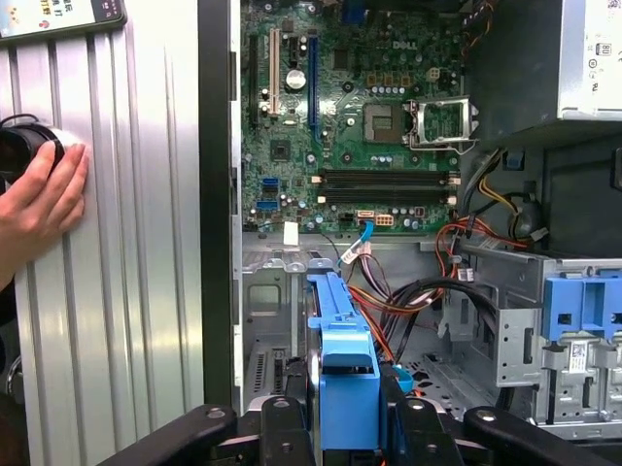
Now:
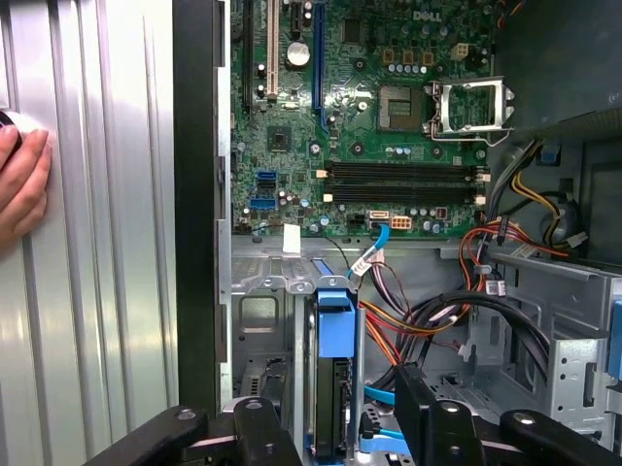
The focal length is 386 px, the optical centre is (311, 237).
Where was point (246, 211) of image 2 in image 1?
[253, 211]
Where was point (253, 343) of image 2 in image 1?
[259, 324]
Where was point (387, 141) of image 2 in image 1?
[372, 151]
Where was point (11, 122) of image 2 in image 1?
[55, 137]
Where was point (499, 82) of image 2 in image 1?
[465, 100]
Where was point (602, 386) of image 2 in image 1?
[538, 347]
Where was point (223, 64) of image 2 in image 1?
[235, 95]
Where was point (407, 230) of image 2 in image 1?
[390, 227]
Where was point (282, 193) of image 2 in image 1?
[283, 196]
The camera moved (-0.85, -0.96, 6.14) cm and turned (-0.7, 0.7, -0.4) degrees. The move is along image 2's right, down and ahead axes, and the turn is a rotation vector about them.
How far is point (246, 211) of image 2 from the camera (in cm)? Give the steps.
In image 1: (253, 211)
Lens distortion: small
With the camera's turn undone = (253, 211) rotated by (0.7, -0.7, 0.4) degrees = (248, 206)
Parallax in y = 206 - 211 = -5 px, too small to triangulate
Depth ≈ 33.5 cm
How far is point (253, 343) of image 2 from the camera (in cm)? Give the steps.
In image 1: (259, 324)
Lens distortion: small
With the camera's turn undone = (259, 324) rotated by (0.7, -0.7, 0.4) degrees = (254, 319)
Parallax in y = 319 - 343 = -24 px
Pixels from centre = 319 - 237 = 82 px
Depth = (focal length × move down - pixels from centre × move ahead) / parallax = (386 × (-0.96) - 82 × 6.14) / (-24) = (-370.56 - 503.48) / (-24) = -874.04 / (-24) = 36.4 cm
